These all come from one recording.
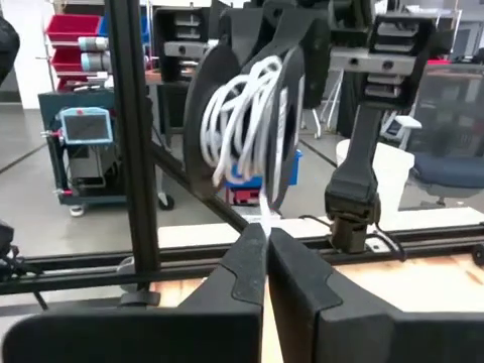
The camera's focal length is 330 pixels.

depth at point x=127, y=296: 48.7 cm
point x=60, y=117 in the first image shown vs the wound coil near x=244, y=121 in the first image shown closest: The wound coil near x=244, y=121 in the first image shown
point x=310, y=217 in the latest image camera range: 73.7 cm
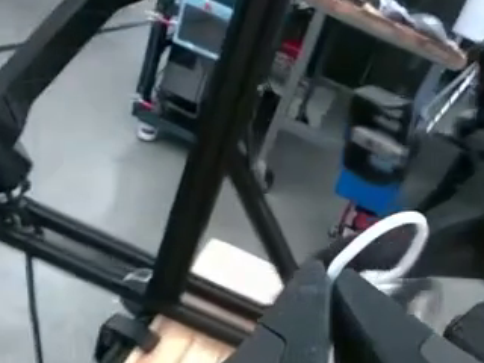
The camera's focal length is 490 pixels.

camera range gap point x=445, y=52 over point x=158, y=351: 148.9 cm
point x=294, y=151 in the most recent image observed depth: 302.8 cm
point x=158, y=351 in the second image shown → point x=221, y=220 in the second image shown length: 157.7 cm
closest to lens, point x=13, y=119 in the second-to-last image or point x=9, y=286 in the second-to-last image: Point x=9, y=286 in the second-to-last image
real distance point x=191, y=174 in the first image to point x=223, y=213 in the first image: 37.3 cm
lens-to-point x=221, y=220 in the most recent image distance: 210.9 cm
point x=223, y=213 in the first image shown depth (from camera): 50.8 cm
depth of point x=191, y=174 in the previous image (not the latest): 13.9 cm
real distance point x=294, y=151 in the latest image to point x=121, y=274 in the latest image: 249.9 cm
